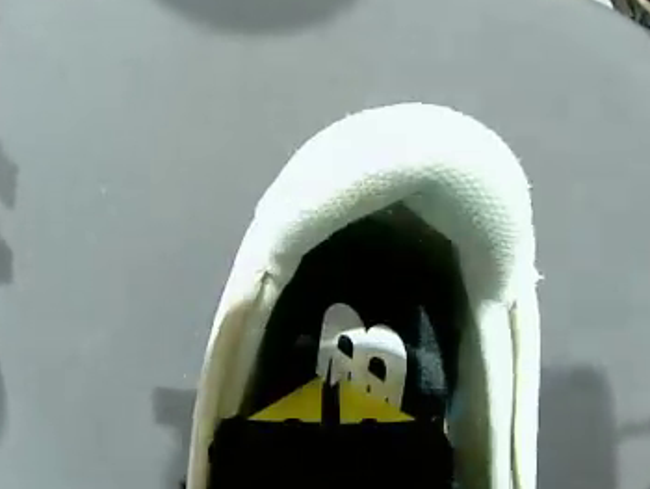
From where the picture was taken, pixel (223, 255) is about 17.2 centimetres away.
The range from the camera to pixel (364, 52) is 20.3 centimetres.
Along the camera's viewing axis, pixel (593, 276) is 17.1 centimetres out.
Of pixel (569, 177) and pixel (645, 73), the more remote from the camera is pixel (645, 73).
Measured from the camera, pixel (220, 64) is 20.0 centimetres away.
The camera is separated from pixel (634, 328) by 16.3 centimetres.
